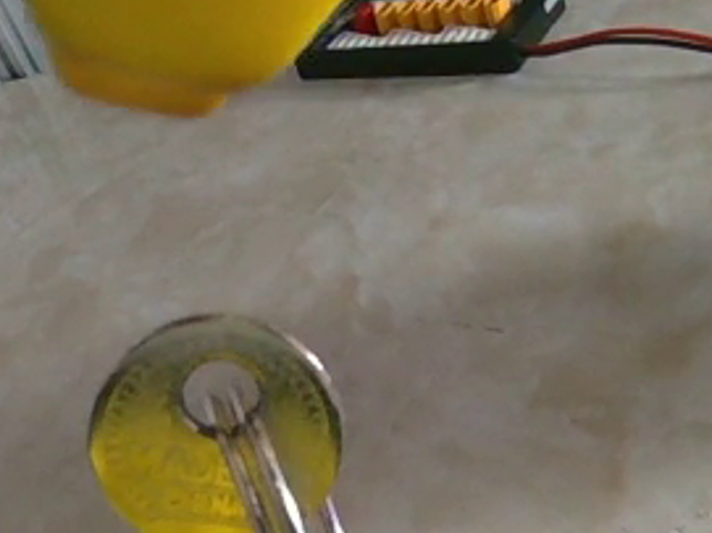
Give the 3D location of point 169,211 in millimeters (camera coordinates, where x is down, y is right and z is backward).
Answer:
(-31, -105, -580)

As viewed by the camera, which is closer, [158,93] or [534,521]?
[158,93]

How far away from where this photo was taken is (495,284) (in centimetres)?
44.8

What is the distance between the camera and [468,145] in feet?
1.770

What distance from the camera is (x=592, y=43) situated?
559 mm

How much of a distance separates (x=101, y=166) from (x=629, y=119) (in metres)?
0.318

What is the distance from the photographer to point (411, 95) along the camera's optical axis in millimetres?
598

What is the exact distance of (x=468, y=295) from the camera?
0.447 m

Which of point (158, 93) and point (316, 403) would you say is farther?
point (316, 403)

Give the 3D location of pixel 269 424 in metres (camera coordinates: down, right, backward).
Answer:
(0.013, -0.007, -0.085)

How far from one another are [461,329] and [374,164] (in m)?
0.149

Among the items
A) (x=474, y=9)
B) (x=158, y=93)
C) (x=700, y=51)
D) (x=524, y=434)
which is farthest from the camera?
(x=474, y=9)

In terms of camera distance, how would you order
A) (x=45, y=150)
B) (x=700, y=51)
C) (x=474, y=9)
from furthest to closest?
(x=45, y=150), (x=474, y=9), (x=700, y=51)

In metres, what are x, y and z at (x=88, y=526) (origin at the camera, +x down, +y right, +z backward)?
(0.104, -0.107, -0.399)

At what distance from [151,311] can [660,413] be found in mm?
246

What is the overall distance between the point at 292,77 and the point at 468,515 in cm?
37.9

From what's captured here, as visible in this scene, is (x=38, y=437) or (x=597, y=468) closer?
(x=597, y=468)

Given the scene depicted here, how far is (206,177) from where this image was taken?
0.598 meters

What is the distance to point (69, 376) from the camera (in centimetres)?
48.4

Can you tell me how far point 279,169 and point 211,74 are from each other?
52.4 cm

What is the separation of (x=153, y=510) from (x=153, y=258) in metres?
0.472

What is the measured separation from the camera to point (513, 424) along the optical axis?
0.383 meters

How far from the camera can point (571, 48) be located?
567mm
